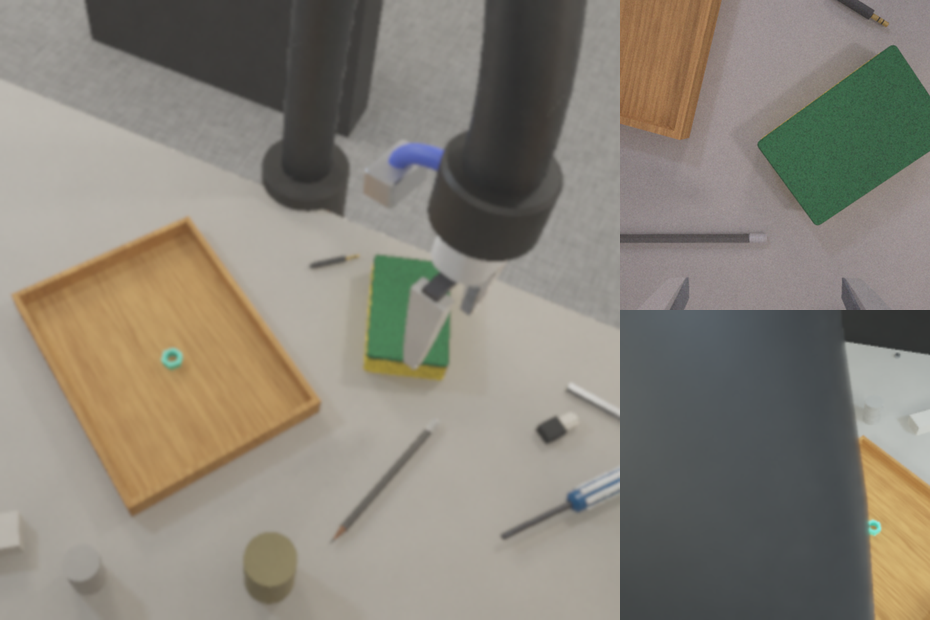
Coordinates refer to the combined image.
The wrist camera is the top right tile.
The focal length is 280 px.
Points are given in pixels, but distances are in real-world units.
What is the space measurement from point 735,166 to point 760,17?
0.376ft

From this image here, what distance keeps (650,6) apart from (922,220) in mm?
264

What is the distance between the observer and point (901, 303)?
0.758ft

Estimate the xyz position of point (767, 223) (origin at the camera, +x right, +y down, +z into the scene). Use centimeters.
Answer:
(-0.6, 5.5, 22.5)

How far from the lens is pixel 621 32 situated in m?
0.205

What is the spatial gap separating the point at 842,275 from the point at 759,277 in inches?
2.66

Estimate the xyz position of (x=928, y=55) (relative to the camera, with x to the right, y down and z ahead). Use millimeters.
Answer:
(113, -73, 205)

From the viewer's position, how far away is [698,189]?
223mm

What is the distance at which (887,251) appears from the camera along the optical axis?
0.226 metres

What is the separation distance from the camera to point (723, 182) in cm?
22.2

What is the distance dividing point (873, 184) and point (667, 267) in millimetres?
177

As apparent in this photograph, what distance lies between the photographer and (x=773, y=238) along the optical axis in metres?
0.227

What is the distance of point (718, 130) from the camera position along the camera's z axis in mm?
216

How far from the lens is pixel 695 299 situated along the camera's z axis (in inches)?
9.26

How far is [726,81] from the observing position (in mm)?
211

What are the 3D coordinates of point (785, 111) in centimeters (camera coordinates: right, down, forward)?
(0.8, -3.3, 21.3)
